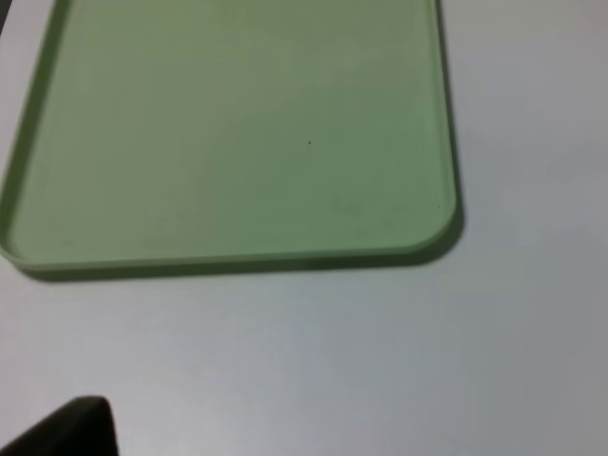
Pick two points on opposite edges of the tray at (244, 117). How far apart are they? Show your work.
Physical size ≈ 27.6 cm
Edges: (21, 121), (447, 113)
Size in pixels = sqrt((447 - 21)^2 + (121 - 113)^2) = 426 px
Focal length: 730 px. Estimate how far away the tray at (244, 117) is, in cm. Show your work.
Distance from the camera = focal length * physical size / size in pixels = 730 * 27.6 / 426 = 47.3 cm
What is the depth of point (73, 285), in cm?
42.5
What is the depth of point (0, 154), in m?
0.478
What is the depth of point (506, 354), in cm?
38.0
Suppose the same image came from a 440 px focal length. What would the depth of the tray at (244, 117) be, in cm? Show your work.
Distance from the camera = focal length * physical size / size in pixels = 440 * 27.6 / 426 = 28.5 cm
